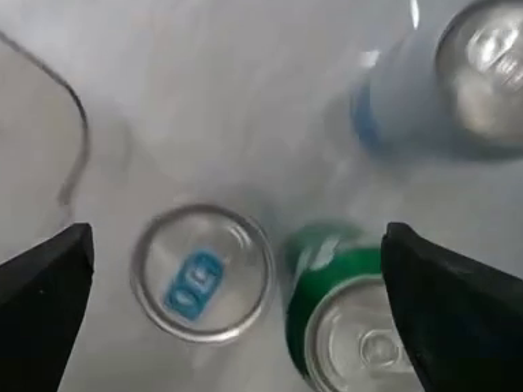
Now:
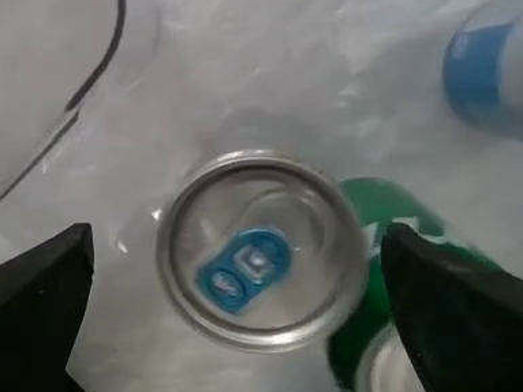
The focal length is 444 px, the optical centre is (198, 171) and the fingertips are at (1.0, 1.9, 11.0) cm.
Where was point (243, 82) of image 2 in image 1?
[201, 165]
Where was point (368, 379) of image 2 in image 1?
[314, 343]
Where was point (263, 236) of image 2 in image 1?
[201, 255]
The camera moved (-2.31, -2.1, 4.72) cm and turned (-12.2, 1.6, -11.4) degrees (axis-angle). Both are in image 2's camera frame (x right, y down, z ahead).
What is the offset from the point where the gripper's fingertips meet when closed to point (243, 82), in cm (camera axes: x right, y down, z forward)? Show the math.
In image 1: (201, 165)
Lens distortion: small
Corrected for the turn = (201, 165) rotated by (12.2, -1.6, 11.4) degrees = (199, 69)
Disparity in x = 199 - 243 = -44 px
Pixels from centre = 199 - 198 = 1 px
Depth = (focal length × move right - pixels from centre × move ahead) / disparity = (444 × (-2.31) - 1 × 4.72) / (-44) = (-1025.64 - 4.72) / (-44) = -1030.36 / (-44) = 23.4 cm
Right of the camera = (x - centre x) × depth / focal length = (243 - 198) × 23.4 / 444 = 2.4 cm
Down from the camera = (y - centre y) × depth / focal length = (82 - 171) × 23.4 / 444 = -4.7 cm
From the fingertips = (right, down, depth) - fingertips = (2.4, -4.7, 23.4) - (1.0, 1.9, 11.0) = (1.4, -6.6, 12.4) cm
Would closing now pinch that exact spot? no
